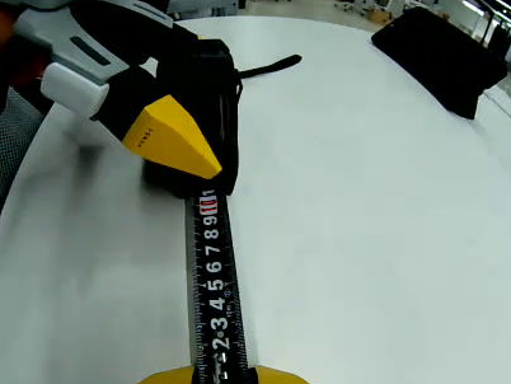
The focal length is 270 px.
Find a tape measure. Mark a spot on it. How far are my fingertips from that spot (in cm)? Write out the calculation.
Where the fingertips would meet: pixel (233, 356), depth ~ 12.5 cm
Tape measure: pixel (220, 356), depth ~ 10.8 cm
Ahead = object depth - fingertip depth = 10.8 - 12.5 = -1.7 cm
Right of the fingertips ~ -0.6 cm
Down from the fingertips ~ -0.9 cm
Straight-line distance = sqrt(ahead**2 + right**2 + down**2) = sqrt((-1.7)**2 + (-0.6)**2 + (-0.9)**2) = 2.0 cm
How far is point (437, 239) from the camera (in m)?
0.158
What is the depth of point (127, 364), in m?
0.129
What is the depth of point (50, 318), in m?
0.140
